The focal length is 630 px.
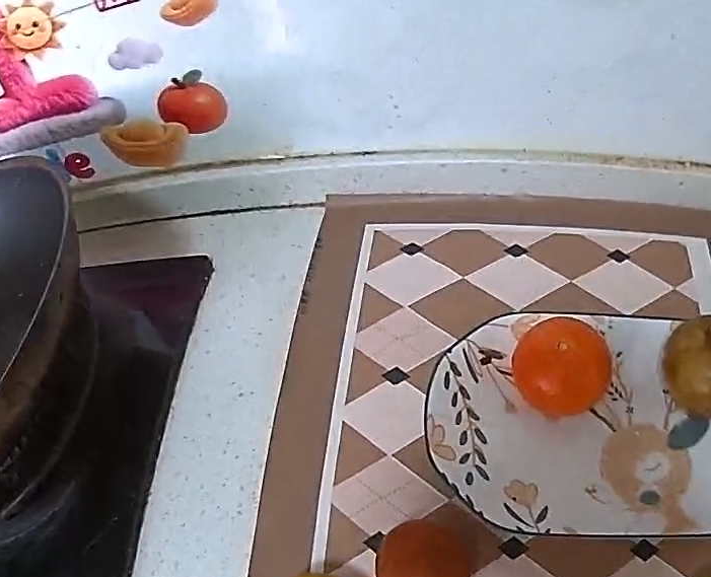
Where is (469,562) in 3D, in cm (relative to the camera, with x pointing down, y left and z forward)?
(15.2, -6.1, 31.8)

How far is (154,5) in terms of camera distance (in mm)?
428

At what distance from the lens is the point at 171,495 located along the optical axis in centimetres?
41.1

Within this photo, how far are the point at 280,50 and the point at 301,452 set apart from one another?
30.0 centimetres

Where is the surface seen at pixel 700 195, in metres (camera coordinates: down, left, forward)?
(-0.095, -0.292, 0.481)

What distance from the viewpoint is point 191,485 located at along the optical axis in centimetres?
41.4

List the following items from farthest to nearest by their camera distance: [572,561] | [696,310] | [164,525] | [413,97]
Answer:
[413,97], [696,310], [164,525], [572,561]

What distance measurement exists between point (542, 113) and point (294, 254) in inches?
9.16

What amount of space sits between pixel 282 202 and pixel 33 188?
22.6 cm

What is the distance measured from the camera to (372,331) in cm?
46.5

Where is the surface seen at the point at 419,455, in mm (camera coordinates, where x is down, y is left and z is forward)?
(109, -41, 395)

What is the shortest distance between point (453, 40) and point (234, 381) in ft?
0.980

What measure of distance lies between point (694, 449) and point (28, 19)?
0.605 m

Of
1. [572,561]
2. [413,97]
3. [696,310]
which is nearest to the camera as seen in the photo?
[572,561]

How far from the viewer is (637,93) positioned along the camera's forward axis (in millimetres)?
434

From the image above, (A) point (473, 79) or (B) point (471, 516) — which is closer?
(B) point (471, 516)

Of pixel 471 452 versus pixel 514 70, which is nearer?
pixel 471 452

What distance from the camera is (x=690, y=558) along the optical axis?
31.6 centimetres

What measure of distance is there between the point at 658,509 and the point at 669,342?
4.24 inches

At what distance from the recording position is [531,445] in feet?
1.236

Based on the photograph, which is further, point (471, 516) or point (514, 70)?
point (514, 70)

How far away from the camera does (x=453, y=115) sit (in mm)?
486

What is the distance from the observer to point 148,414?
454 millimetres
